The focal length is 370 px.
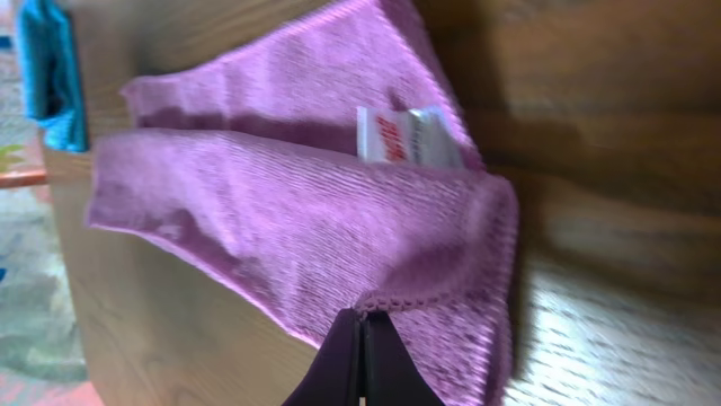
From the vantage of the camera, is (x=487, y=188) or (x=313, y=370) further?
(x=487, y=188)

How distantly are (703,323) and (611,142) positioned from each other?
4.3cm

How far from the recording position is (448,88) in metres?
0.10

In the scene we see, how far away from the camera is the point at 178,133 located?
0.20m

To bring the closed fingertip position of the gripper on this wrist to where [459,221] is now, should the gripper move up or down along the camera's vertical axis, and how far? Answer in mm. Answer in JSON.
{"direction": "up", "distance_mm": 29}

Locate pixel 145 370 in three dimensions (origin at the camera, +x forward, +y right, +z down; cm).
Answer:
(43.0, -25.1, 20.1)

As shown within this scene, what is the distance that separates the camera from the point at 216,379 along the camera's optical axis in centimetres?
27.7

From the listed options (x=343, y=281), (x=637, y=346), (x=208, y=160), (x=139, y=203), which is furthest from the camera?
(x=139, y=203)

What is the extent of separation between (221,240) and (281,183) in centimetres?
7.5

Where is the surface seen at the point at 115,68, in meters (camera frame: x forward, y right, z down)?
(0.310, -0.207, -0.114)

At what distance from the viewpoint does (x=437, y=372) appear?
0.12 metres

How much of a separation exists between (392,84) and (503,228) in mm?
57

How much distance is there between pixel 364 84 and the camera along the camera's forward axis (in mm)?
126

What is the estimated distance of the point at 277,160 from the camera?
0.485 ft

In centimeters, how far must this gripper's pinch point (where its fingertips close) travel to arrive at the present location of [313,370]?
3.3

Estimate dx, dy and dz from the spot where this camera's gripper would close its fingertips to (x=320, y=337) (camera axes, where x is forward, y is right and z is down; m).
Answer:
(0.063, -0.016, 0.024)

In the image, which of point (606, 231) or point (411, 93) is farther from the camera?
point (411, 93)

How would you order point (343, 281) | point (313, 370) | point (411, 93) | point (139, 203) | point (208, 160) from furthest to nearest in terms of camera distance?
point (139, 203), point (208, 160), point (343, 281), point (411, 93), point (313, 370)

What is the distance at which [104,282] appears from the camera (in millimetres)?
506

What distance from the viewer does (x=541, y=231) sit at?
9.7cm

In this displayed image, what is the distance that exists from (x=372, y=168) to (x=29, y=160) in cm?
106.6

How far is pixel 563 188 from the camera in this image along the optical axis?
0.300 ft

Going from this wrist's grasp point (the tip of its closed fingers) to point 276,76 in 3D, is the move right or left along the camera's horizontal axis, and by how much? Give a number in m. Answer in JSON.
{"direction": "left", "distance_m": 0.035}

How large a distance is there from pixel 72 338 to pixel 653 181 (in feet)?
4.29

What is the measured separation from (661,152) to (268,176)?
0.420 ft

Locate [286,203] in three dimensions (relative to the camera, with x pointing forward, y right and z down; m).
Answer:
(0.153, -0.030, 0.001)

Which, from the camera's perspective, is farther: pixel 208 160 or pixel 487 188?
pixel 208 160
